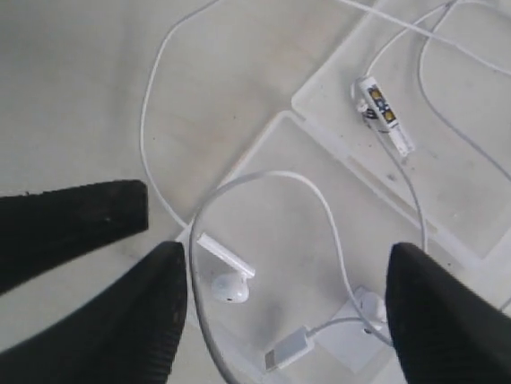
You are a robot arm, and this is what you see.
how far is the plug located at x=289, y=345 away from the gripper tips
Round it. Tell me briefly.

Distance is 0.08m.

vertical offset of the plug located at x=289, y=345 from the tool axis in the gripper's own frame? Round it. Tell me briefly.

Shift 0.07m down.

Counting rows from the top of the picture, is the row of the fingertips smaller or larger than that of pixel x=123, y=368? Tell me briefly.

The row number is smaller for the fingertips.

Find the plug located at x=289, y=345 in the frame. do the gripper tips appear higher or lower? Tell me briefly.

The gripper tips are higher in the frame.

